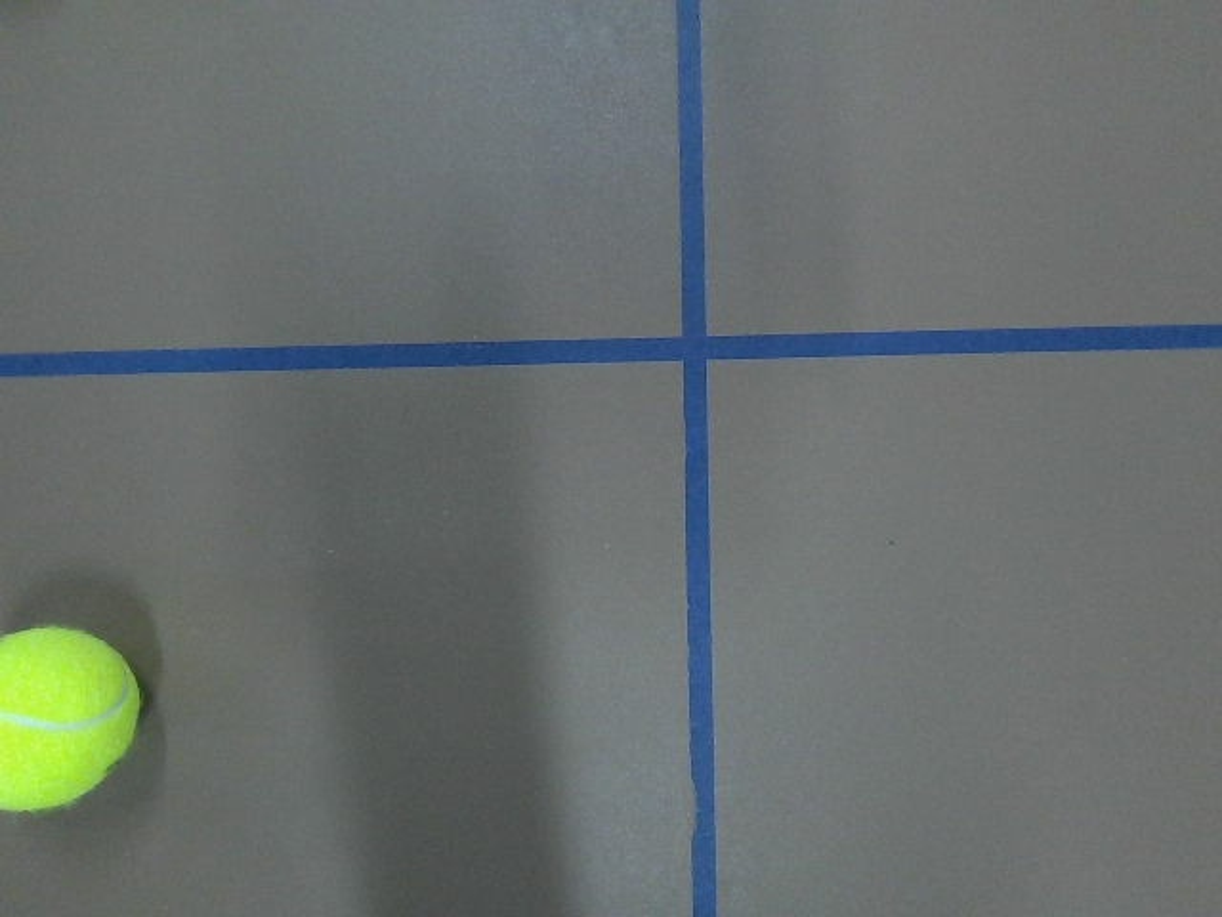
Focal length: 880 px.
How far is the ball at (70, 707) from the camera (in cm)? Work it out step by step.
Actual size ≈ 6.5 cm
Opposite edges: (70, 629), (70, 803)
Size in pixels = 803 − 629 = 174 px
Depth = focal length × actual size ÷ size in pixels = 880 × 6.5 ÷ 174 = 32.9 cm
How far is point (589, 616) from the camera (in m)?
0.377
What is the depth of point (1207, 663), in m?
0.372
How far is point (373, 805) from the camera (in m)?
0.378
